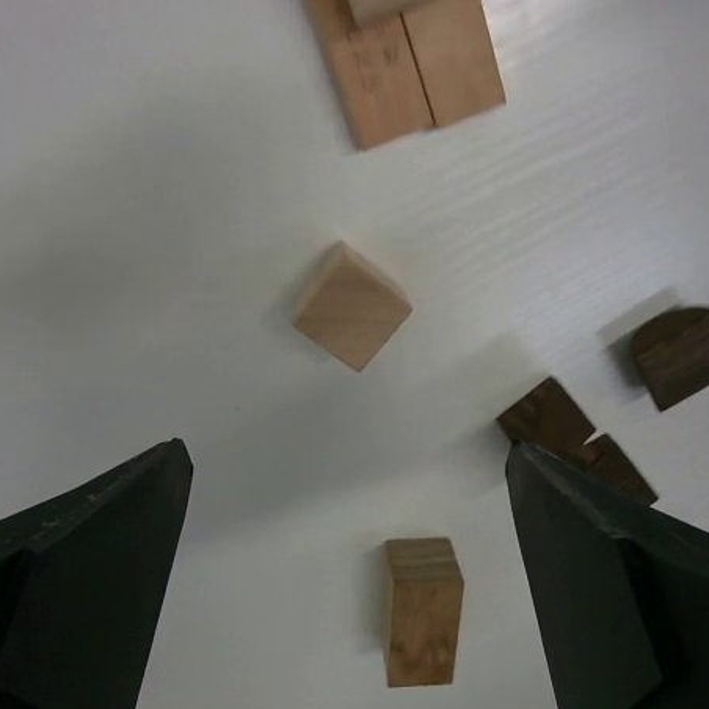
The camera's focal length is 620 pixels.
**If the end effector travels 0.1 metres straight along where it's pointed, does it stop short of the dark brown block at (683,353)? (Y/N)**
N

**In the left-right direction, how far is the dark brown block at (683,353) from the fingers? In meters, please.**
My estimate is 0.127 metres right.

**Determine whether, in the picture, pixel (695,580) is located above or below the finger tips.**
Pixel (695,580) appears below the finger tips in the picture.

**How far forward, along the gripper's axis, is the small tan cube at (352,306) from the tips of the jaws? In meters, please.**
Looks like 0.068 metres.

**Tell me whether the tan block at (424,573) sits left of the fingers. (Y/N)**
N

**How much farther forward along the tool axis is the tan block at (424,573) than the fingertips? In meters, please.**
0.021 metres forward.

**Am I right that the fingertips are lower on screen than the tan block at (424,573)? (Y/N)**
N.

